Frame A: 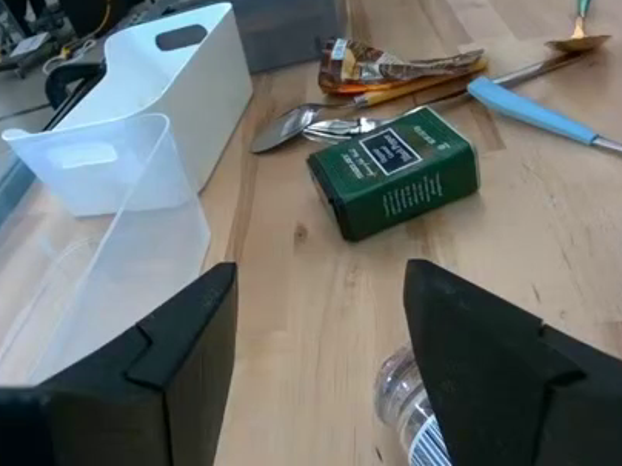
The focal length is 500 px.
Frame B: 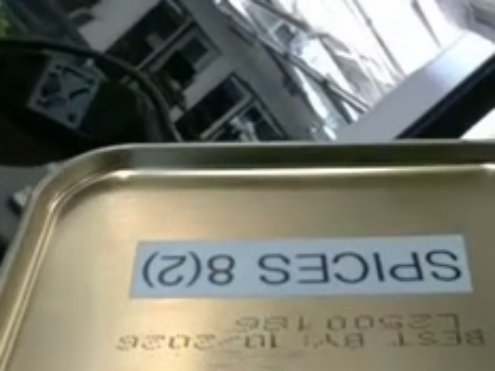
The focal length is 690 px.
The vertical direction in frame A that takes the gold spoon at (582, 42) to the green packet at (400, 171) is down.
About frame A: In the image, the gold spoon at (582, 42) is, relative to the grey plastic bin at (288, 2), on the right.
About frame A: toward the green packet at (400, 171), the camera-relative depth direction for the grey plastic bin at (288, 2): closer
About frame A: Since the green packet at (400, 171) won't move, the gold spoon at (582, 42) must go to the left in the image to meet it.
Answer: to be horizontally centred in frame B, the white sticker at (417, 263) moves left.
